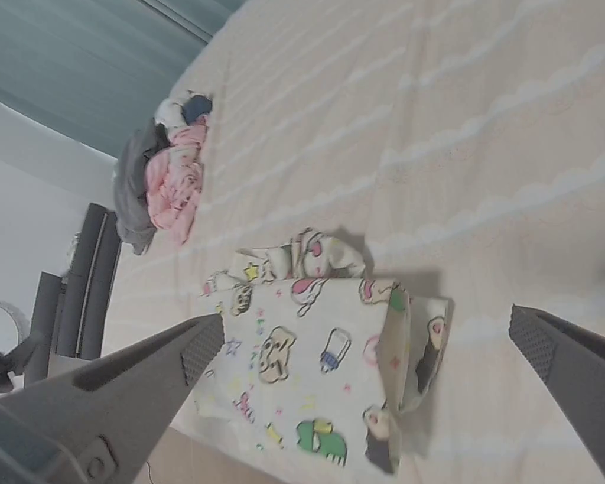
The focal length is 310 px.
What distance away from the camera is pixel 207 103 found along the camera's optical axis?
2.585ft

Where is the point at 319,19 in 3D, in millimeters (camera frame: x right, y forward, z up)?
(19, 475, 411)

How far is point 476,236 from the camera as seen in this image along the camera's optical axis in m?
0.198

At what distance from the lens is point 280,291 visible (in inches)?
11.41

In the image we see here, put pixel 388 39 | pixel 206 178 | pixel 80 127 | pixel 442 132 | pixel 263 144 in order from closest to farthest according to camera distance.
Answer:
pixel 442 132 < pixel 388 39 < pixel 263 144 < pixel 206 178 < pixel 80 127

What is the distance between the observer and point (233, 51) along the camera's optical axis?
856 millimetres

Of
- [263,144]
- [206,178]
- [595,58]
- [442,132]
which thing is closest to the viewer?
[595,58]

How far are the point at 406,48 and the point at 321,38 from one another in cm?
22.9

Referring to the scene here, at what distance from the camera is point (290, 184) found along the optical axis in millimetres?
395

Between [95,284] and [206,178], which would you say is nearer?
[206,178]

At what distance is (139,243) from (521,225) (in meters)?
0.894

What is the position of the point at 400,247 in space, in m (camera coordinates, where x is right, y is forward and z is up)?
(0.080, 0.246, -0.007)

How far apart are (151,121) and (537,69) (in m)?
0.898

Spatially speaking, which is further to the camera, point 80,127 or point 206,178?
point 80,127

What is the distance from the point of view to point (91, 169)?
236.9 centimetres

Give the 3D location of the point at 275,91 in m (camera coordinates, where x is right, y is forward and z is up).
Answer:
(-0.056, 0.515, 0.267)

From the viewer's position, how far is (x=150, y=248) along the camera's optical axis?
846 mm

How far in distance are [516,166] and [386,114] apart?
0.154 m

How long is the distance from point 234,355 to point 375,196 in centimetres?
22.2

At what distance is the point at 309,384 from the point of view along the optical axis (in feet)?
0.797

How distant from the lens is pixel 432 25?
10.12 inches

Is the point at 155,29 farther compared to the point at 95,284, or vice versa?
the point at 95,284

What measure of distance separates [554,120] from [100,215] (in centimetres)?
290.8
